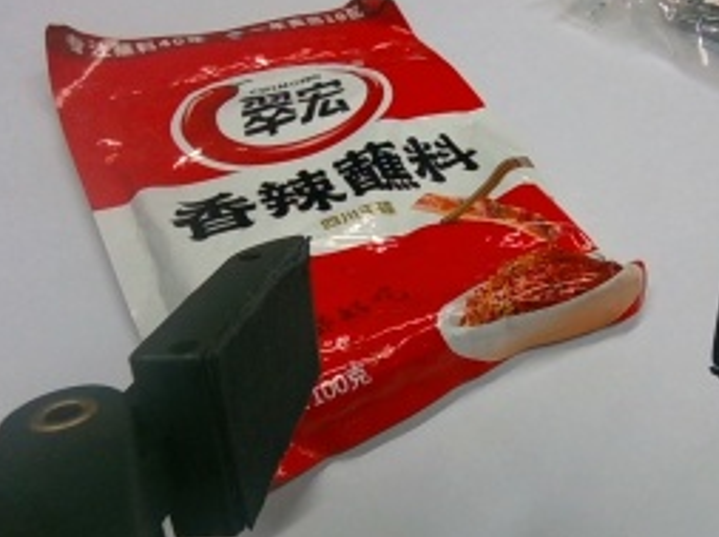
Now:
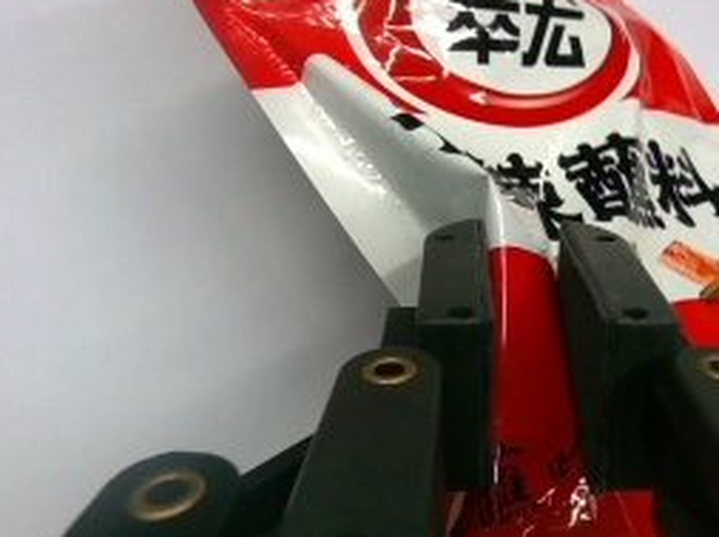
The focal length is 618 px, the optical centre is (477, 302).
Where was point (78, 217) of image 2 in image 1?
[42, 199]
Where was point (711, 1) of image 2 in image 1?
[539, 44]
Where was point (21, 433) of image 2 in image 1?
out of view
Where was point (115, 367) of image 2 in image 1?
[68, 292]
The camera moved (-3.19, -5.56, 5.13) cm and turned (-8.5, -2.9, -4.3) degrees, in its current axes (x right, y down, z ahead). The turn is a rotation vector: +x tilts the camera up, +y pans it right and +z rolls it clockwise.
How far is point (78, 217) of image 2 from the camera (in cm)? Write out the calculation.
In image 1: (42, 199)
Lens distortion: small
With the camera's turn undone = (42, 199) rotated by (8.5, 2.9, 4.3) degrees = (83, 75)
Shift in y = 75 − 217 = -142 px
Pixels from centre = 75 − 302 = -227 px
Depth = (focal length × move down − pixels from centre × move ahead) / shift = (618 × (-5.56) − (-227) × 5.13) / (-142) = (-3436.08 − (-1164.51)) / (-142) = -2271.57 / (-142) = 16.0 cm
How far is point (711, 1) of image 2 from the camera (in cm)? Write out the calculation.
In image 1: (539, 44)
Lens distortion: small
With the camera's turn undone = (539, 44) rotated by (8.5, 2.9, 4.3) degrees = (601, -67)
Shift in x = 601 − 711 = -110 px
Pixels from centre = 601 − 477 = 124 px
Depth = (focal length × move right − pixels from centre × move ahead) / shift = (618 × (-3.19) − 124 × 5.13) / (-110) = (-1971.42 − 636.12) / (-110) = -2607.54 / (-110) = 23.7 cm
